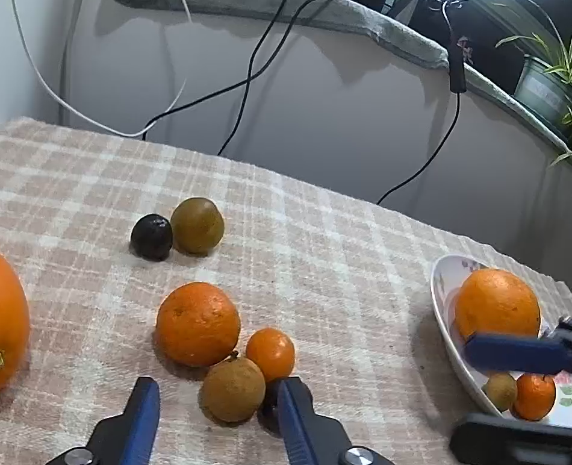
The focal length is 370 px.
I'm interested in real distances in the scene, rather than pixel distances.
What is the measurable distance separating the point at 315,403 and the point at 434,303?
0.338 feet

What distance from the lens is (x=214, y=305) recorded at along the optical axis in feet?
0.52

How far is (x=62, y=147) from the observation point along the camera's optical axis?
26.9 centimetres

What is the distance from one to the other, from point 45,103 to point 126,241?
0.32m

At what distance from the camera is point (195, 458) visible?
0.12m

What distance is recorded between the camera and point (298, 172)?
1.787 ft

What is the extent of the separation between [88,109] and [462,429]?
0.53 m

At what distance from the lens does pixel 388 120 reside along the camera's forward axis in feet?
1.66

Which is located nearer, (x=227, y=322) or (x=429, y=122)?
(x=227, y=322)

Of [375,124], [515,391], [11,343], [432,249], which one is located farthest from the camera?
[375,124]

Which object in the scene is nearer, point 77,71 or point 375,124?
point 77,71

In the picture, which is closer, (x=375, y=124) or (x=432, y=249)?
(x=432, y=249)

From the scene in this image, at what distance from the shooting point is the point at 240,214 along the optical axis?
27.6 centimetres

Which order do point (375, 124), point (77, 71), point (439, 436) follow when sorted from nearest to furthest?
point (439, 436) → point (77, 71) → point (375, 124)

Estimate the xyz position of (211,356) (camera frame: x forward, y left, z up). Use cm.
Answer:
(15.3, 3.2, -5.4)

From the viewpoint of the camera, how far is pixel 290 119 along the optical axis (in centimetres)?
49.5

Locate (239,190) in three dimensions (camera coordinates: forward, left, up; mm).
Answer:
(301, 37, 35)

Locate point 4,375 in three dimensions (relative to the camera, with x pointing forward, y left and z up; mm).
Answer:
(98, 101, -49)

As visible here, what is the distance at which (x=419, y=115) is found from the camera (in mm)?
503

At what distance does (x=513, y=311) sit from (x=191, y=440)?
0.723ft

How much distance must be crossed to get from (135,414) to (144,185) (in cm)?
20.9

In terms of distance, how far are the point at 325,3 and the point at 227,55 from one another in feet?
0.46

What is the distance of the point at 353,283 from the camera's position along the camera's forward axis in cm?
26.6
